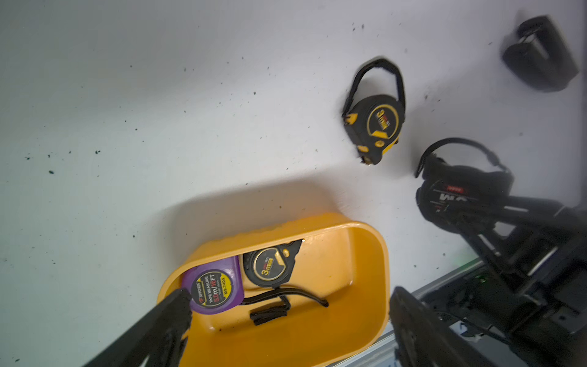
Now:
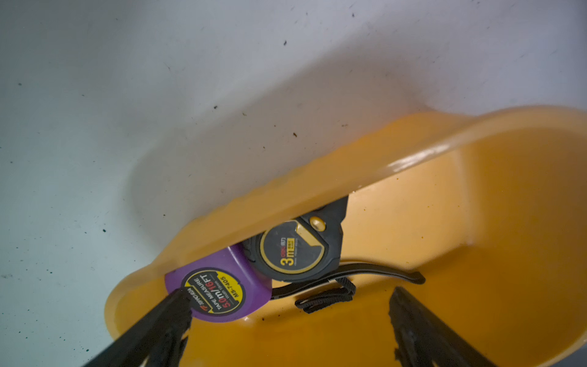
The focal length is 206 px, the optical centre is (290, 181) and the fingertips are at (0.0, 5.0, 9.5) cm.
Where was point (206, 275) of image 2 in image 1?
[214, 275]
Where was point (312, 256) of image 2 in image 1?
[278, 271]
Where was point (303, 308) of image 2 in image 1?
[254, 319]
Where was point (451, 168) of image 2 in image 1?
[344, 240]
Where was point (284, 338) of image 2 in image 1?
[234, 345]
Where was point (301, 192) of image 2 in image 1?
[285, 234]
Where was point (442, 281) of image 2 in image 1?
[337, 306]
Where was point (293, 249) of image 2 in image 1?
[270, 265]
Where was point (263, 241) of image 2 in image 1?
[257, 258]
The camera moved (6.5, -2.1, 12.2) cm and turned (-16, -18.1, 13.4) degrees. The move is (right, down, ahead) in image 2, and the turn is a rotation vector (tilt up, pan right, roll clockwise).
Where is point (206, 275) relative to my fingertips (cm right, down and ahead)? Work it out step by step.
Same point in image 1: (214, 275)
Lens distortion: small
With the camera's turn undone = (214, 275) rotated by (16, 18.1, -13.4) degrees = (300, 215)
Parallax in x = 300 - 206 = 94 px
Pixels from centre = 300 - 290 = 10 px
Depth = (focal length * move right - pixels from centre * move ahead) / parallax = (206 * 6.5 - 10 * 12.2) / 94 = (1339 - 122) / 94 = 1217 / 94 = 12.9 cm
Right of the camera: about -5.3 cm
Down from the camera: about 5.6 cm
From the fingertips = (right, down, depth) - fingertips = (-5.3, 5.6, 12.9) - (0.0, 5.0, 9.5) = (-5.3, 0.6, 3.4) cm
Would closing now pinch that exact spot? no
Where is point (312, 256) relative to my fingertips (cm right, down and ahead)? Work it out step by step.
Same point in image 1: (278, 271)
Lens distortion: small, but non-square pixels can throw off triangulation
Depth by eye: about 12.5 cm
Right of the camera: about 1.4 cm
Down from the camera: about 4.3 cm
From the fingertips = (right, down, depth) - fingertips = (1.4, 4.3, 12.5) - (0.0, 5.0, 9.5) = (1.4, -0.7, 3.0) cm
Would closing now pinch that exact spot? no
